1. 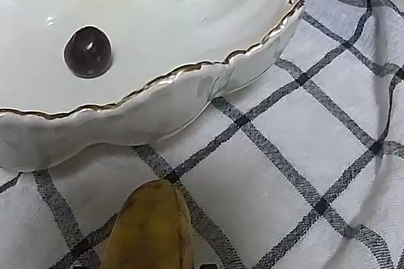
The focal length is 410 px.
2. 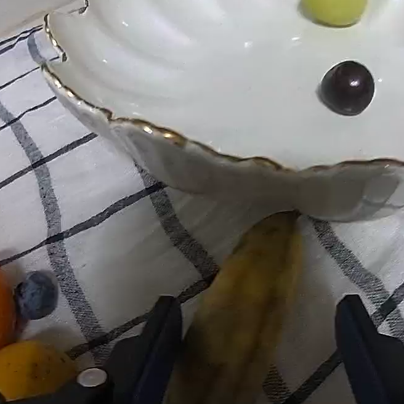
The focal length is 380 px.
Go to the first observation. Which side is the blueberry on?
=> left
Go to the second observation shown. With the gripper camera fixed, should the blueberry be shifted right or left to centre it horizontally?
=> right
